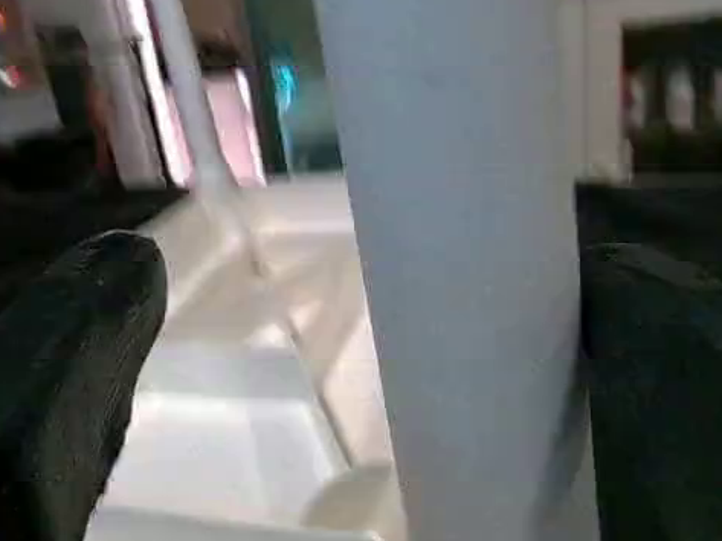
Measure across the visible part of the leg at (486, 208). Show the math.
Physical span ~ 3.4 cm
Endpoints: (355, 219), (574, 201)
Span in pixels = sqrt((574 - 355)**2 + (219 - 201)**2) = 220 px
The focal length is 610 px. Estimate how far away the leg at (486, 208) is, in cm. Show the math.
Distance = focal length * physical span / span in pixels = 610 * 3.4 / 220 = 9.4 cm
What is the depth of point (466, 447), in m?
0.097
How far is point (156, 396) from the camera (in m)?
0.322
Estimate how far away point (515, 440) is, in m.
0.096
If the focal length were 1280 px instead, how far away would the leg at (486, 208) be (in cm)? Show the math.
Distance = focal length * physical span / span in pixels = 1280 * 3.4 / 220 = 19.8 cm
